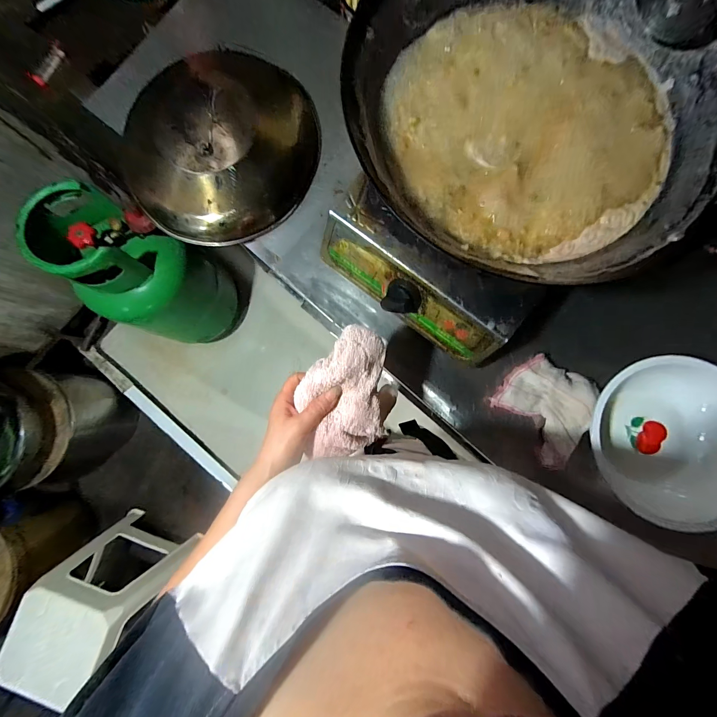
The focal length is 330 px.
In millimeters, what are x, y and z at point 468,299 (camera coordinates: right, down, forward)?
(142, -76, 427)

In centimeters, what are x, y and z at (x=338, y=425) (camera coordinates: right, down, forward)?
(-2.4, 8.0, 39.0)

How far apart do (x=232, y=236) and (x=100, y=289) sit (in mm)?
514

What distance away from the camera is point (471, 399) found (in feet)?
1.71

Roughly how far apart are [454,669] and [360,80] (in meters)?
0.45

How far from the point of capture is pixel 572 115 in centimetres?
35.9

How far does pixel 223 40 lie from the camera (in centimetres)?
63.2

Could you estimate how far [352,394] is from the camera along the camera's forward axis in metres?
0.39

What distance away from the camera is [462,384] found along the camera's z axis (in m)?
0.53

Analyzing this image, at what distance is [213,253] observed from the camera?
1144mm

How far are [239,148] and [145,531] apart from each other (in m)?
1.49

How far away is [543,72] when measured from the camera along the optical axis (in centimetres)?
36.5

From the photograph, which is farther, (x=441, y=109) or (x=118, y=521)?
(x=118, y=521)

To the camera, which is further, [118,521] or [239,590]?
[118,521]

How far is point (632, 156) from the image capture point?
34.9 centimetres

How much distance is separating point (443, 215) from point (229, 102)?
0.42 metres

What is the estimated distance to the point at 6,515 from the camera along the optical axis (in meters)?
1.08

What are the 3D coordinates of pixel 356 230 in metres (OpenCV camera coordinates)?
(-0.002, -0.170, 0.438)

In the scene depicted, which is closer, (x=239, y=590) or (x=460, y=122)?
(x=239, y=590)

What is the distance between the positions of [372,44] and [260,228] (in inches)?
12.01

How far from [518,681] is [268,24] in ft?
3.10

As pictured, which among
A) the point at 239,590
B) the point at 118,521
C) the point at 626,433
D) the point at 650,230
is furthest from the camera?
the point at 118,521

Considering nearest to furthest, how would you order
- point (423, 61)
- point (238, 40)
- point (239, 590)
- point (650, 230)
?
point (239, 590)
point (650, 230)
point (423, 61)
point (238, 40)
